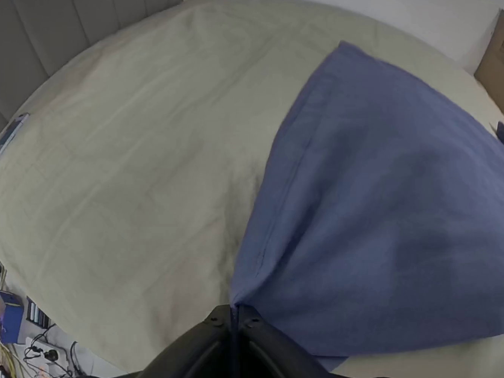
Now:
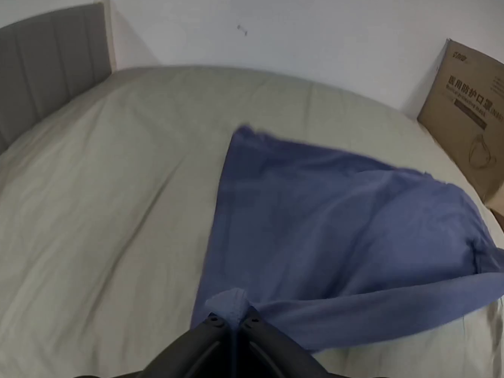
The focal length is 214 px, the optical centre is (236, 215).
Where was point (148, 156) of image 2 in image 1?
[253, 31]
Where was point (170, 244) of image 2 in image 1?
[289, 65]
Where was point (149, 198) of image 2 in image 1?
[264, 47]
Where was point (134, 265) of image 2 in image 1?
[261, 71]
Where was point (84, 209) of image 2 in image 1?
[203, 50]
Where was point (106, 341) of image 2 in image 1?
[239, 105]
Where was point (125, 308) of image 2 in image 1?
[257, 89]
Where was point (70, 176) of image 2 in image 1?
[181, 40]
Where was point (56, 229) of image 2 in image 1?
[176, 60]
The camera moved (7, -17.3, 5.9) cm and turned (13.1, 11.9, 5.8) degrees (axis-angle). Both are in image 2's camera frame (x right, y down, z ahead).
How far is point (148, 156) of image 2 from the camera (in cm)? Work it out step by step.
Match in image 1: (253, 31)
Lens distortion: too large to triangulate
Depth: about 31.1 cm
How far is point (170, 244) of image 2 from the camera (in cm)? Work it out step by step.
Match in image 1: (289, 65)
Lens distortion: too large to triangulate
Depth: about 22.0 cm
